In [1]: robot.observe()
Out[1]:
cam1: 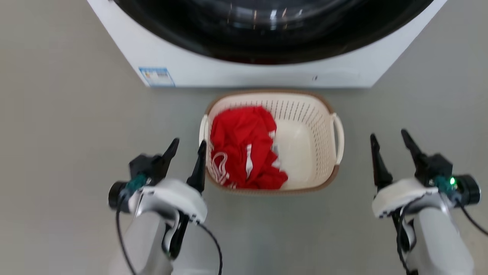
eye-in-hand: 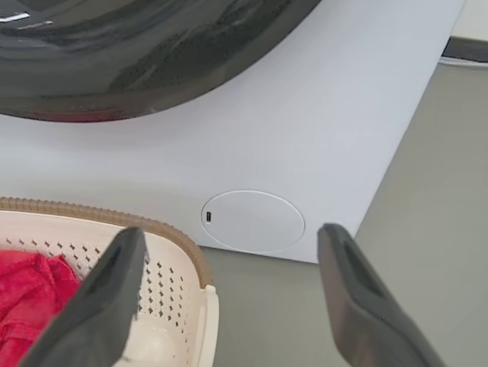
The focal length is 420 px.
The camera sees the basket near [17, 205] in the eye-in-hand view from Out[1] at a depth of 370 mm.
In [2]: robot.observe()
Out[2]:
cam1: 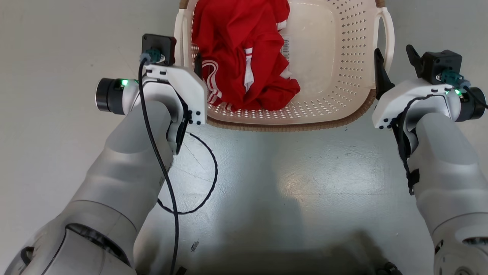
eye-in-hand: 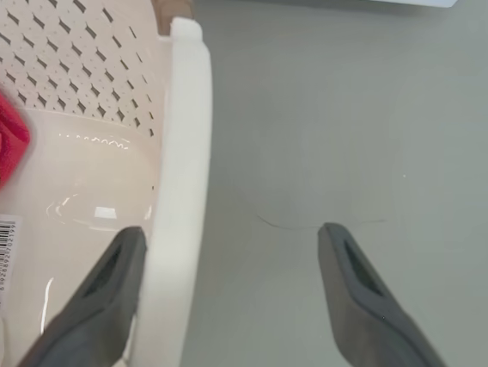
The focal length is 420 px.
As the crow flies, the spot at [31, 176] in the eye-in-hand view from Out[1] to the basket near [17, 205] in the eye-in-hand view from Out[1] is 62 mm.
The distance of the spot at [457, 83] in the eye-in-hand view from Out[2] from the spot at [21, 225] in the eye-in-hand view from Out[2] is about 269 mm.
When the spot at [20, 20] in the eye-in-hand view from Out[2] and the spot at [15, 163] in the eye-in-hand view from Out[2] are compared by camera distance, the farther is the spot at [15, 163] in the eye-in-hand view from Out[2].
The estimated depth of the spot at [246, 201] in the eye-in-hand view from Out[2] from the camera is 241 mm.
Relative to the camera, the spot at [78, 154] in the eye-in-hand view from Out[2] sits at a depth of 238 mm.
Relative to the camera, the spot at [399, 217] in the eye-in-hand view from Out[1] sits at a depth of 578 mm.
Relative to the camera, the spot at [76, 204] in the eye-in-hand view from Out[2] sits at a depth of 233 mm.
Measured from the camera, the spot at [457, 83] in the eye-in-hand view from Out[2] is 260 mm away.
